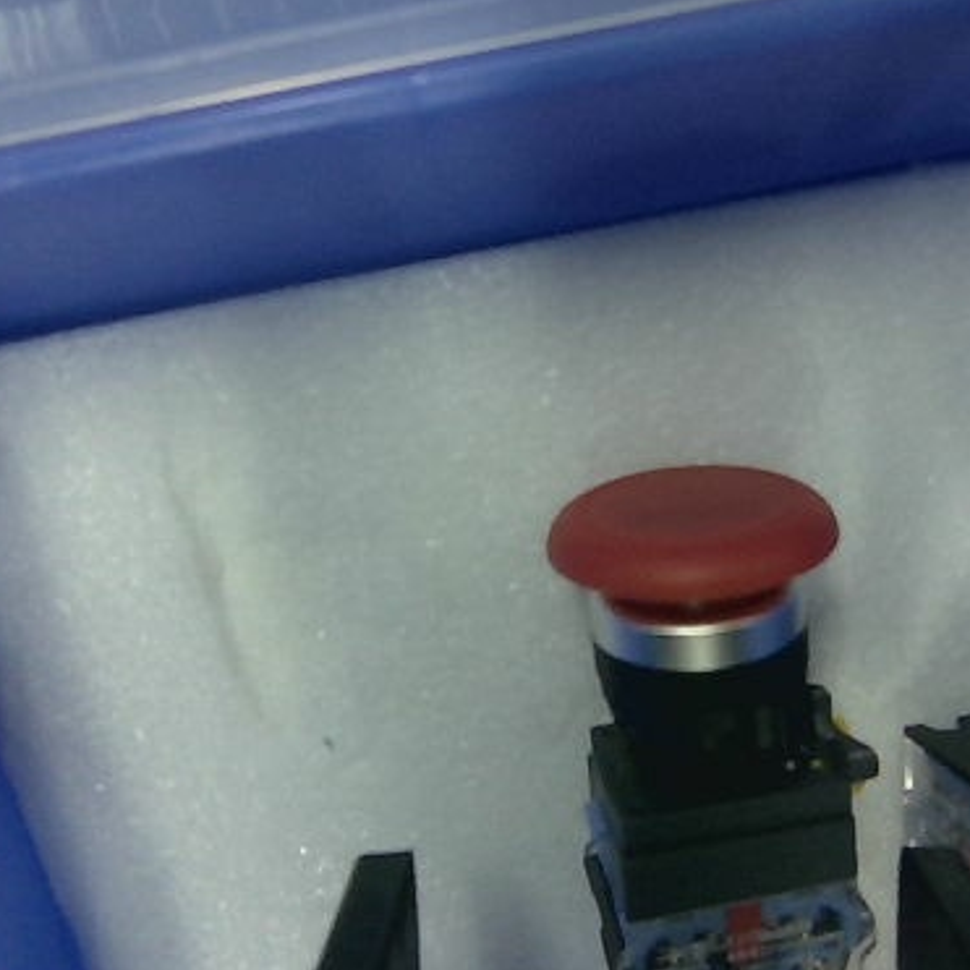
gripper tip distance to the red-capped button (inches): 2.0
